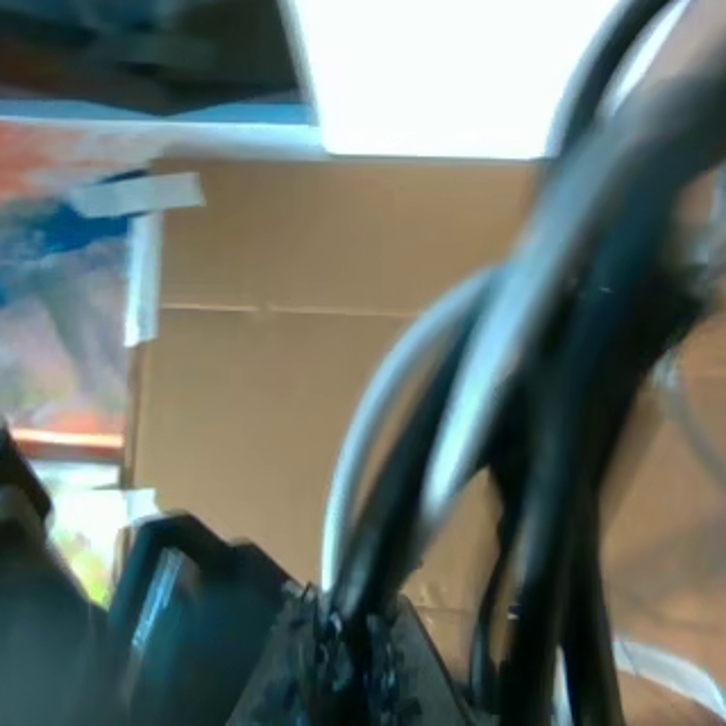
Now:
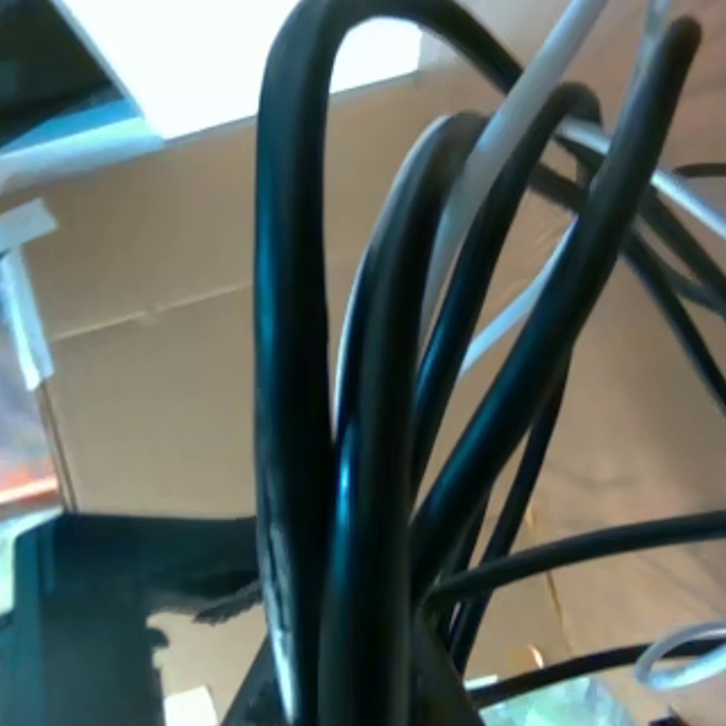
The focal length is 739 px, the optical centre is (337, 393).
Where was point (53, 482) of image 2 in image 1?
[119, 440]
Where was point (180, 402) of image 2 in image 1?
[263, 404]
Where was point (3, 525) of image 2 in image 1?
[60, 465]
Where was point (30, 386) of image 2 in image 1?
[127, 343]
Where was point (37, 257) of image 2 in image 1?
[174, 225]
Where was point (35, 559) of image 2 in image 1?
moved
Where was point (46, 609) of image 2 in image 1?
moved
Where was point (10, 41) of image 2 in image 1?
[216, 23]
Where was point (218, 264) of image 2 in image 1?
[342, 285]
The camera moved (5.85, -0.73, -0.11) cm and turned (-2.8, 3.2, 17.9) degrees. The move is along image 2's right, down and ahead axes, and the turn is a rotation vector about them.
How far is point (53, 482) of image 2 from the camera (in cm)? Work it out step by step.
In image 1: (119, 440)
Lens distortion: small
Without the rotation = (119, 440) rotated by (2.8, -3.2, -17.9) degrees = (95, 477)
Parallax in x = 95 − 53 = 42 px
Pixels from centre = 95 − 337 = -242 px
Depth = (focal length × move right − pixels from centre × move ahead) ÷ parallax = (739 × 5.85 − (-242) × (-0.11)) ÷ 42 = (4323.15 − 26.62) ÷ 42 = 4296.53 ÷ 42 = 102.3 cm
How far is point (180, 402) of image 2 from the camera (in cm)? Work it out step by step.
In image 1: (263, 404)
Lens distortion: small
Without the rotation = (263, 404) rotated by (2.8, -3.2, -17.9) degrees = (223, 397)
Parallax in x = 223 − 180 = 43 px
Pixels from centre = 223 − 337 = -114 px
Depth = (focal length × move right − pixels from centre × move ahead) ÷ parallax = (739 × 5.85 − (-114) × (-0.11)) ÷ 43 = (4323.15 − 12.54) ÷ 43 = 4310.61 ÷ 43 = 100.2 cm
